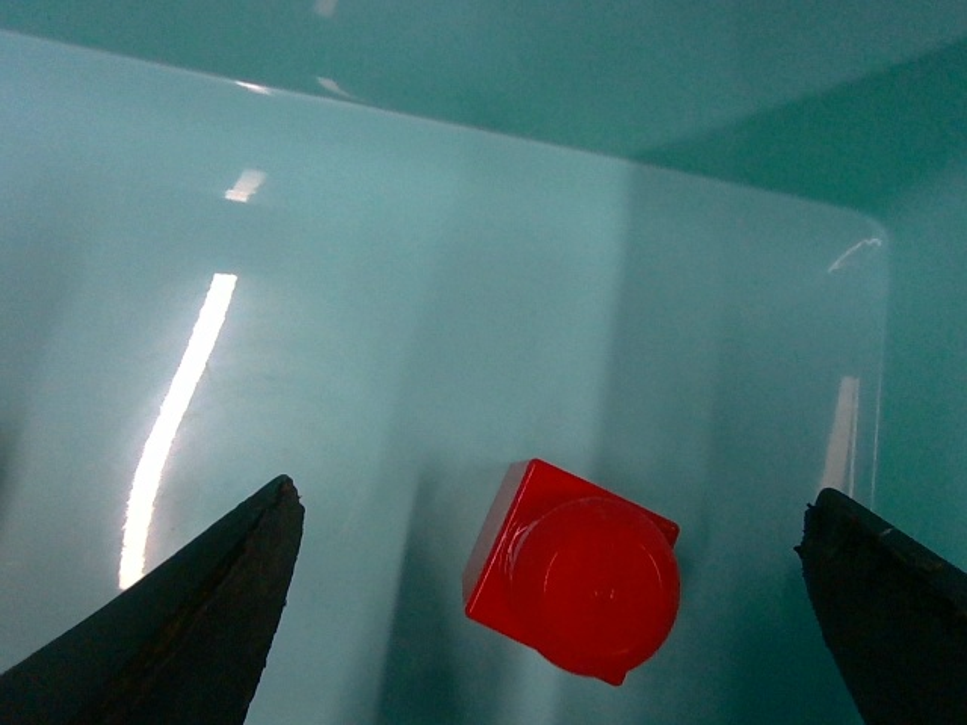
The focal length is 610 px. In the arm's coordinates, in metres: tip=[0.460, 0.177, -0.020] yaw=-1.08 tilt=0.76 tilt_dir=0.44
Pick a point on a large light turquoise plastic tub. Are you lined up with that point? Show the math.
Large light turquoise plastic tub: at (378, 302)
Where the gripper would land, going straight down: (546, 513)
Gap right in the image ≈ -0.036 m
Gap up in the image ≈ 0.050 m
Image right, in the arm's axes = (cos(yaw), sin(yaw)) = (cos(-1.08), sin(-1.08)) = (0.471, -0.882)
Image up, in the arm's axes = (-sin(yaw), cos(yaw)) = (0.882, 0.471)
Move = gap right × image right + gap up × image up = -0.036 × (0.471, -0.882) + 0.050 × (0.882, 0.471) = (0.027, 0.055) m
New position = tip + move = (0.460, 0.177) + (0.027, 0.055) = (0.487, 0.232) m
Distance to move = √(0.027² + 0.055²) = 0.061 m
Lined up (within 0.02 m)? 0.061 ≥ 0.02, so no
